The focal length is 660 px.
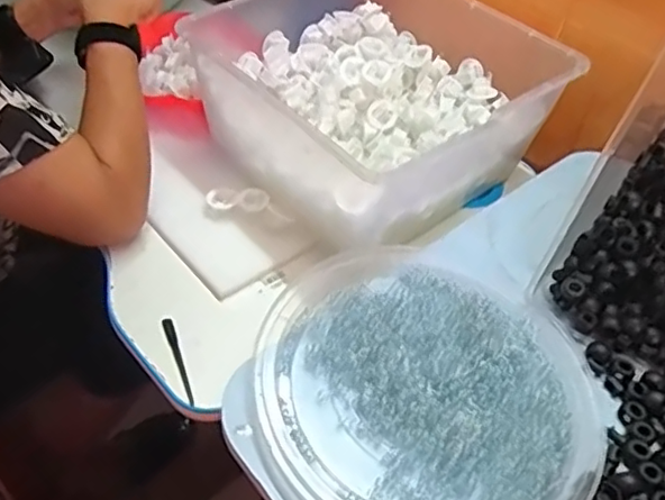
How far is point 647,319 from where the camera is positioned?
0.525 m

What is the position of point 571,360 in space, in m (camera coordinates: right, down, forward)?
(0.177, 0.081, 0.512)

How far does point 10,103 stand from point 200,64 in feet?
0.705

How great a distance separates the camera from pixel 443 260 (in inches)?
22.14

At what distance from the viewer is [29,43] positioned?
2.428 ft

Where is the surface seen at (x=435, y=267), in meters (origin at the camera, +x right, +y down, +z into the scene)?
(0.083, 0.014, 0.553)

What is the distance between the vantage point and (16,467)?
3.035 ft

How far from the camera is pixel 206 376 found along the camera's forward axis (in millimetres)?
580

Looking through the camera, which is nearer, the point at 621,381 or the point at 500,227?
the point at 621,381

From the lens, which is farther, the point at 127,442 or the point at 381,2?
the point at 127,442

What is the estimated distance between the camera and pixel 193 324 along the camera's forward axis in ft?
1.942

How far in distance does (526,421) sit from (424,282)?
0.130 meters

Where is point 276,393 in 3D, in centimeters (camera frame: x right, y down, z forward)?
(-3.9, 9.9, 45.8)

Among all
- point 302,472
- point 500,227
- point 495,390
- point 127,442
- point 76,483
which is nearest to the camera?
point 302,472

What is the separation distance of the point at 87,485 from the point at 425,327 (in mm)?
746

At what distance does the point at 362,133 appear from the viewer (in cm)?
74.9

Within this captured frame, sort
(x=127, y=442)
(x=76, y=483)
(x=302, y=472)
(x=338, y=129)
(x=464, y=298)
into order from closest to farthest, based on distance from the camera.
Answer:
1. (x=302, y=472)
2. (x=464, y=298)
3. (x=338, y=129)
4. (x=76, y=483)
5. (x=127, y=442)

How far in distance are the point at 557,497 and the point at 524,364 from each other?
0.095 meters

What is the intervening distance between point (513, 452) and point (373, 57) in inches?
18.81

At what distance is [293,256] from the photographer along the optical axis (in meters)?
0.649

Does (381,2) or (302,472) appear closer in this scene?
(302,472)

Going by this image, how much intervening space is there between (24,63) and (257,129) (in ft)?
1.042

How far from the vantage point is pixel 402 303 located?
52.2cm
